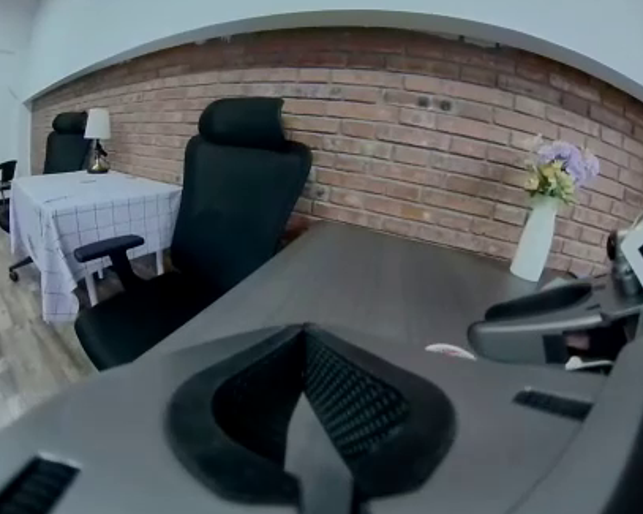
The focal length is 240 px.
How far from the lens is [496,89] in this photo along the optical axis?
0.54 m

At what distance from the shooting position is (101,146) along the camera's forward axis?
1.04 meters

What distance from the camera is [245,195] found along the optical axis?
735 mm

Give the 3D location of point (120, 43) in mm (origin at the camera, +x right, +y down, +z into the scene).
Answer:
(-1008, -1033, 647)

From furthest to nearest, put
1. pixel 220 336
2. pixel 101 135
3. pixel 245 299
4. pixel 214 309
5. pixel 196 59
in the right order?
pixel 101 135, pixel 196 59, pixel 245 299, pixel 214 309, pixel 220 336

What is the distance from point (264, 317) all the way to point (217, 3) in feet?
3.39

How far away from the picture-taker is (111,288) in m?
1.21

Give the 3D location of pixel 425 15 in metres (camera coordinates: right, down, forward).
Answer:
(0.306, -0.631, 0.419)

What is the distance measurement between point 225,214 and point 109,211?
43.2 centimetres

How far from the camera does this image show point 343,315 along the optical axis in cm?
35.9

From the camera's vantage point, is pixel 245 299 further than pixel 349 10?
No

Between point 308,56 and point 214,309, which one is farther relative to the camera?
point 308,56

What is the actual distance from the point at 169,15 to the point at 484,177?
4.482 ft

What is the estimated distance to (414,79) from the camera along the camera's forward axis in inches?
23.55

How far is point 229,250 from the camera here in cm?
77.0

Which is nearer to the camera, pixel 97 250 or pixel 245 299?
pixel 245 299

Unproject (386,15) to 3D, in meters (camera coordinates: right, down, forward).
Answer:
(0.204, -0.663, 0.454)

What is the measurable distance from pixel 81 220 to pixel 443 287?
3.447 ft

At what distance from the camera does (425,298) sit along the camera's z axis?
1.448 ft

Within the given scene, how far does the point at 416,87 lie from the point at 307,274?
661 millimetres

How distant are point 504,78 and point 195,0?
45.58 inches

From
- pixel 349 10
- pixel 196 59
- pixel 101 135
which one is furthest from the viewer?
pixel 101 135

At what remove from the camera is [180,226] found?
0.81 meters
